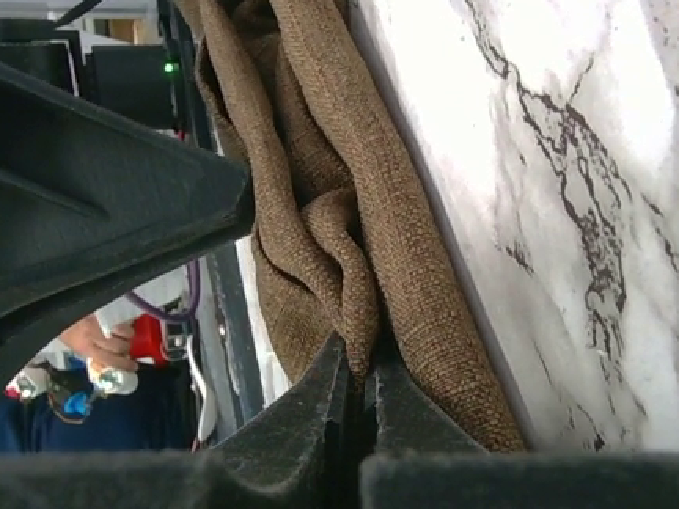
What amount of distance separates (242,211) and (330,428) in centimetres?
7.9

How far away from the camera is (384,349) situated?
0.415 ft

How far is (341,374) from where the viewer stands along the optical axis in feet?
0.366

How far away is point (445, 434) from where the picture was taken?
8.2 centimetres

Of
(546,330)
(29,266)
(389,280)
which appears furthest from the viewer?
(29,266)

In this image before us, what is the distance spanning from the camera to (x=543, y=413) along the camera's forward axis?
0.100 m

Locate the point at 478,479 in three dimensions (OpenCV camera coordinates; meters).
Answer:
(0.007, 0.012, 0.031)

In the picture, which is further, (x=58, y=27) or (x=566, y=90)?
(x=58, y=27)

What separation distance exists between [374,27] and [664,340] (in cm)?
10.0

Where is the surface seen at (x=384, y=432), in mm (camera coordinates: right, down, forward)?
(6, 24, 84)

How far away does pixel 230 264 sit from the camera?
0.418m

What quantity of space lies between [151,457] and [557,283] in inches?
2.86

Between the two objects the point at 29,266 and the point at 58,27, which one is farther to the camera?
the point at 58,27

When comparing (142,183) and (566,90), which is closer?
(566,90)

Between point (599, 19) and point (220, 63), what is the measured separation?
0.115 meters

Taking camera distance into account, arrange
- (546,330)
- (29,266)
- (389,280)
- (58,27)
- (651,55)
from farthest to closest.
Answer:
(58,27) > (29,266) > (389,280) > (546,330) > (651,55)

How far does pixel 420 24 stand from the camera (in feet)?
0.401

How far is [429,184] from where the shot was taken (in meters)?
0.128

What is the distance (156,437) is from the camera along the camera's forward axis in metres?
1.091

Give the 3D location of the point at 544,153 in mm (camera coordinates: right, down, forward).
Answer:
(31, -15, 91)

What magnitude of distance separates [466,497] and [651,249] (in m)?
0.055

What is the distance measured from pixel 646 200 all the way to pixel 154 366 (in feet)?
3.882

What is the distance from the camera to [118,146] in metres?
0.152
